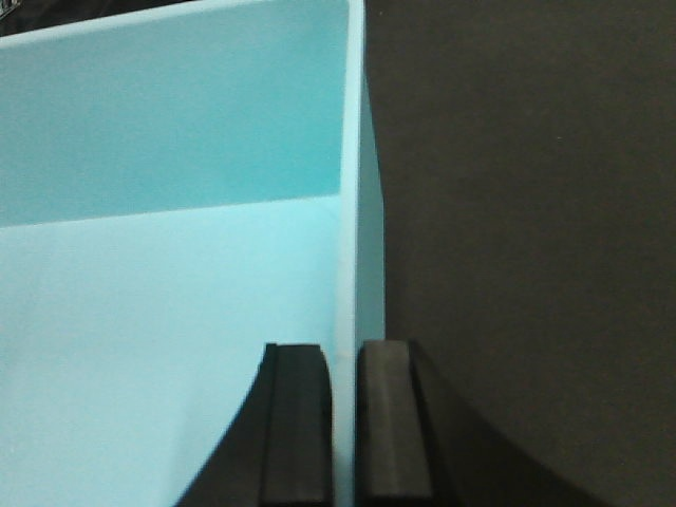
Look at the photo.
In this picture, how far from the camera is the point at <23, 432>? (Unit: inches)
9.1 in

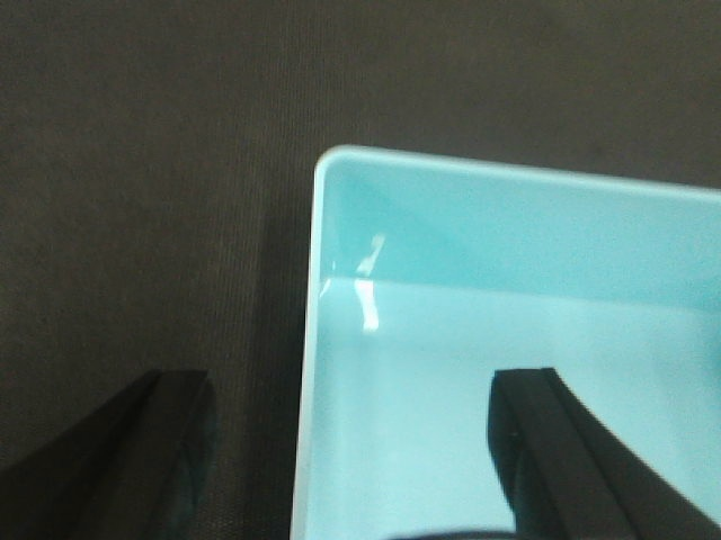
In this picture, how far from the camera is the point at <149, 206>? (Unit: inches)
11.9 in

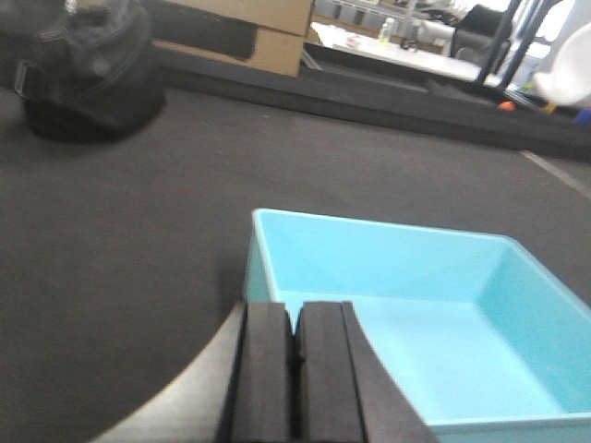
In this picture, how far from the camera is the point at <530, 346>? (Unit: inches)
19.5 in

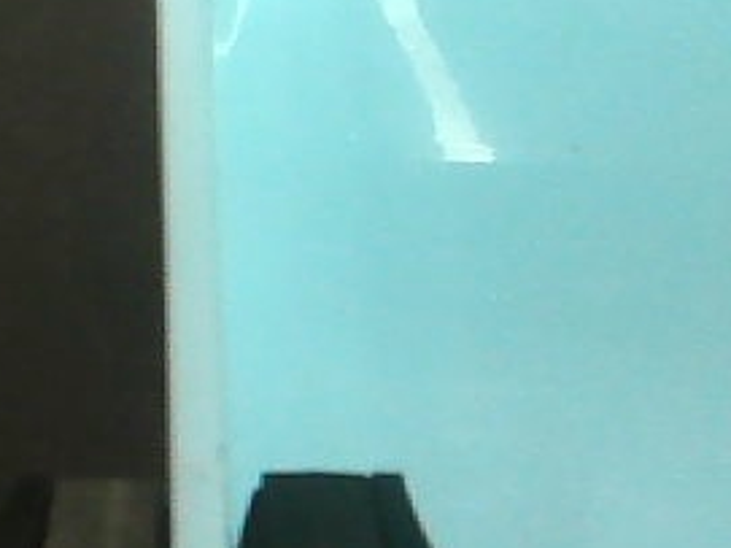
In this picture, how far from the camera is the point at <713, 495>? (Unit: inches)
8.5 in

